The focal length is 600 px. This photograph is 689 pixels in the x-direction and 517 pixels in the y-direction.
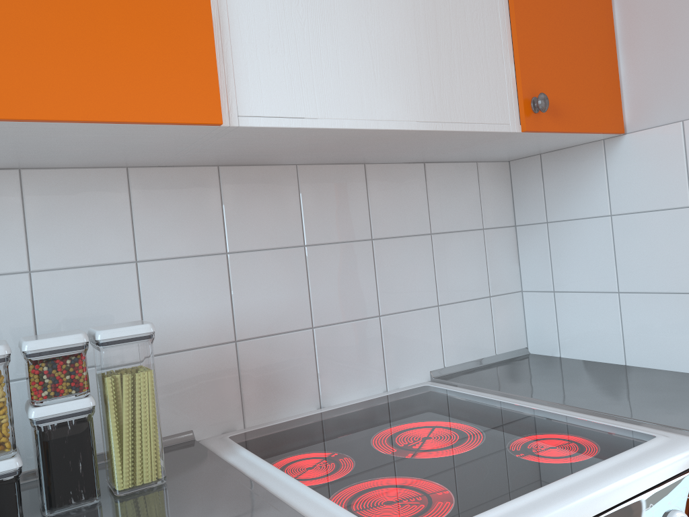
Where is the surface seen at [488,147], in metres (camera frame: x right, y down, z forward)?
(0.38, -0.24, 1.38)

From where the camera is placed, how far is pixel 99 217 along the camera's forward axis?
113 cm

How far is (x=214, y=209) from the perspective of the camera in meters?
1.25

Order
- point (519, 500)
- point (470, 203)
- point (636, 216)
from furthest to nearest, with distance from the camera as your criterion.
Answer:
point (470, 203) > point (636, 216) > point (519, 500)

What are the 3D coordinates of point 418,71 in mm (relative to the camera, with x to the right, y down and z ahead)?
(169, -329, 1091)

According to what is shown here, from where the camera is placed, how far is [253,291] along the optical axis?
4.20 ft

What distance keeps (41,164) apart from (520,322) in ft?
4.20

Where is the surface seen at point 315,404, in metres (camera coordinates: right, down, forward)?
(-0.03, 0.34, 1.34)

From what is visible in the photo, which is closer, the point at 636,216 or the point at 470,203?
the point at 636,216

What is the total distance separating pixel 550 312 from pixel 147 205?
1.09 m

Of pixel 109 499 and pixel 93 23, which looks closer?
pixel 93 23

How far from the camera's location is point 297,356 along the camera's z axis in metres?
1.33

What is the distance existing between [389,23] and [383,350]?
2.47 ft

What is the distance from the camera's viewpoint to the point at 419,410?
123 cm

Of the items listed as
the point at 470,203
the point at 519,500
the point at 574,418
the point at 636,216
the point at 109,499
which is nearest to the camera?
the point at 519,500

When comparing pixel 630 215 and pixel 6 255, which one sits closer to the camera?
pixel 6 255

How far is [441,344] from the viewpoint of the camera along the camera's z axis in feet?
5.05

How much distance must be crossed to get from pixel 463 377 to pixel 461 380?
3 centimetres

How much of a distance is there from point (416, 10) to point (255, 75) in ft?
1.20

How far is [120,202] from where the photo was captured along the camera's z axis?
1149 millimetres

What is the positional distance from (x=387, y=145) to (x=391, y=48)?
0.21 metres

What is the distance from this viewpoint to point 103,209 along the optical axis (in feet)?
3.71

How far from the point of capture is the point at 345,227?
4.61 ft
